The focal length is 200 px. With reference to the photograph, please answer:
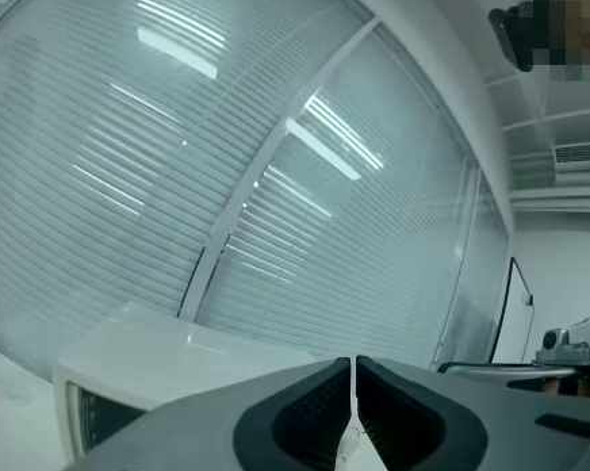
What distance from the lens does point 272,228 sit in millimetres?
499

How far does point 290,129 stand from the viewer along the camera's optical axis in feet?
1.693

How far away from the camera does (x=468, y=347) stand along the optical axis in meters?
0.943

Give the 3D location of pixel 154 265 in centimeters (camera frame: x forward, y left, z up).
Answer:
(39.5, 28.9, -5.5)

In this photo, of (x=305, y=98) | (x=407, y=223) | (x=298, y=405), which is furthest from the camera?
(x=407, y=223)

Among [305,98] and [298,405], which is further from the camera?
[305,98]

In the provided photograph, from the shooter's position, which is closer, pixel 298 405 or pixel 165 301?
pixel 298 405

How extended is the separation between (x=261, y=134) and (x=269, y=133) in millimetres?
21

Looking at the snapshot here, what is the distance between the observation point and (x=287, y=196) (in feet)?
1.690

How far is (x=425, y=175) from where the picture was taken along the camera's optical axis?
748mm

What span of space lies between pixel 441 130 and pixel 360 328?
104.2 centimetres

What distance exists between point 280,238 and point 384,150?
0.483 meters

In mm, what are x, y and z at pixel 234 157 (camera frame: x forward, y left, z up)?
(464, 140, 176)

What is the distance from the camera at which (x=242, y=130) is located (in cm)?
46.9

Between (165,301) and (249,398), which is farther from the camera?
(165,301)

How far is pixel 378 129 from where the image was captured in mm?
640

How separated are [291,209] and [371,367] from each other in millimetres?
462

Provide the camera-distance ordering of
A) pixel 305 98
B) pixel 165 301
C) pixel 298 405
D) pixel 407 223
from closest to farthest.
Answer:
pixel 298 405 < pixel 165 301 < pixel 305 98 < pixel 407 223

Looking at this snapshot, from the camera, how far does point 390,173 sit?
660 mm

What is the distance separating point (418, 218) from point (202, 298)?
783 millimetres

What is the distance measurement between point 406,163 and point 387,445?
84.1 centimetres

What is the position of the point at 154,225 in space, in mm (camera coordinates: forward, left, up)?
(399, 286, 25)

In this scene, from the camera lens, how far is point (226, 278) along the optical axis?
1.490 feet
